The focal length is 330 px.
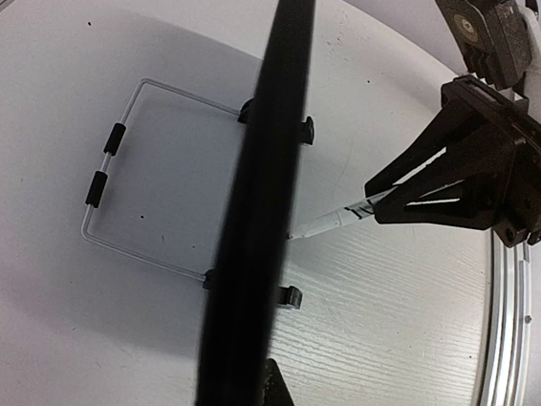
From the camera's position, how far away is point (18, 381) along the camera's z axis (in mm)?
159

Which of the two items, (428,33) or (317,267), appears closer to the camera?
(317,267)

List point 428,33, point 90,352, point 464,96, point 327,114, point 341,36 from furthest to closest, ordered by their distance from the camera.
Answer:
point 428,33, point 341,36, point 327,114, point 90,352, point 464,96

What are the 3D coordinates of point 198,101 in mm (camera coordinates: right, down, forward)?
(-69, -98, 298)

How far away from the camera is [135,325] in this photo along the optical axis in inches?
8.15

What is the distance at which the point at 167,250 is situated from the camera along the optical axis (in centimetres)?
23.6

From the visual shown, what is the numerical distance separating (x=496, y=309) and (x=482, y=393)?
10.4cm

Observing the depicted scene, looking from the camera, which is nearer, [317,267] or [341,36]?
[317,267]

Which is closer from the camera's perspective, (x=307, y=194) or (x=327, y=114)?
(x=307, y=194)

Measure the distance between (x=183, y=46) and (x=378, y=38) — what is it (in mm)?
314

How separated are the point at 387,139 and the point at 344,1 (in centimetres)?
32.4

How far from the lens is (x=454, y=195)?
17.3 cm

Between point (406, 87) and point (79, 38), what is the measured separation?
430 millimetres

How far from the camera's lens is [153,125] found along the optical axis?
0.272 m

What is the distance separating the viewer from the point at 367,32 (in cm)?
45.5

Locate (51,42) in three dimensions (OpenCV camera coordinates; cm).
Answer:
(-23.7, -17.8, 26.9)

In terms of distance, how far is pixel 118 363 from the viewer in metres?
0.192

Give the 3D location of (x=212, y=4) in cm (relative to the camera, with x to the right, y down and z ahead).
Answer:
(-7.2, -25.9, 36.5)

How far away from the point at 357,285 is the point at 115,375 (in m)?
0.213

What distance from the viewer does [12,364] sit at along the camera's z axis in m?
0.162

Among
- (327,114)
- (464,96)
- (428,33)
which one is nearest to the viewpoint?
(464,96)

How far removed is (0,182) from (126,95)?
14.2 cm

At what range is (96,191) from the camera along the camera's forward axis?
227 mm
